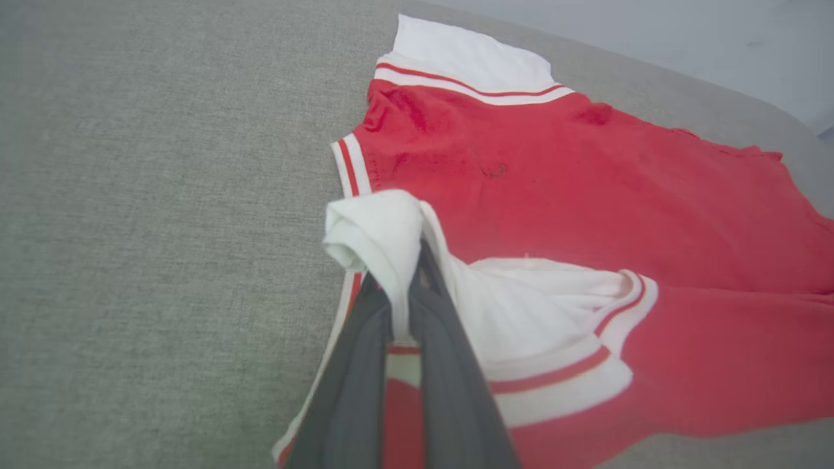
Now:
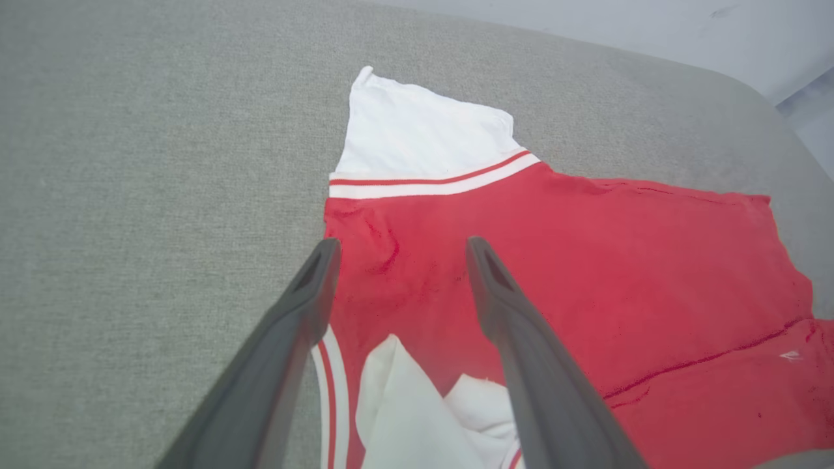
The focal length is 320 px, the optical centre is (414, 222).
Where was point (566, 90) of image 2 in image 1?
[626, 96]
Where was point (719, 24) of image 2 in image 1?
[759, 53]
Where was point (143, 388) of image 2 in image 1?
[135, 397]
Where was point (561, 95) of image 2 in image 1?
[622, 99]
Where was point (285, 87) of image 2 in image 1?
[331, 63]
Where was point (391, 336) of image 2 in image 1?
moved
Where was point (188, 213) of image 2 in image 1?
[214, 184]
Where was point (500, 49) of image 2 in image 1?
[554, 50]
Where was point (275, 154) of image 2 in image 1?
[319, 128]
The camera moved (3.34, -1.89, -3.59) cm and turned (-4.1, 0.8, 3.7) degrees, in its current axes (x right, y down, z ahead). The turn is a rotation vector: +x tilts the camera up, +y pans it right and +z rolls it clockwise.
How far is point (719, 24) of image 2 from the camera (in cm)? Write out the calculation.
In image 1: (759, 53)
Lens distortion: too large to triangulate
Estimated depth ≈ 60.5 cm
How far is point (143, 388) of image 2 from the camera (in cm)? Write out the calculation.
In image 1: (135, 397)
Lens distortion: too large to triangulate
Estimated depth ≈ 15.4 cm
